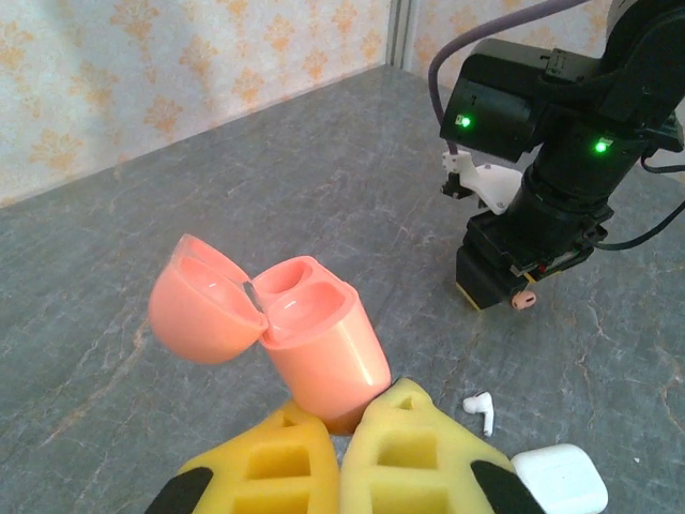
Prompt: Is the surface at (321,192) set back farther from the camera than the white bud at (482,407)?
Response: yes

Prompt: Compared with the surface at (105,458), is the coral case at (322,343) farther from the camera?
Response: no

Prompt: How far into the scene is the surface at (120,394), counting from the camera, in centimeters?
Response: about 33.3 centimeters

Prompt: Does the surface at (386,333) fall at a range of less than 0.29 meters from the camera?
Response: no

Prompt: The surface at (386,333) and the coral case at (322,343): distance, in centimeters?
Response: about 31.8 centimeters

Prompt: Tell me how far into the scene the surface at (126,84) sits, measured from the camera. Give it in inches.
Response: about 20.8 inches

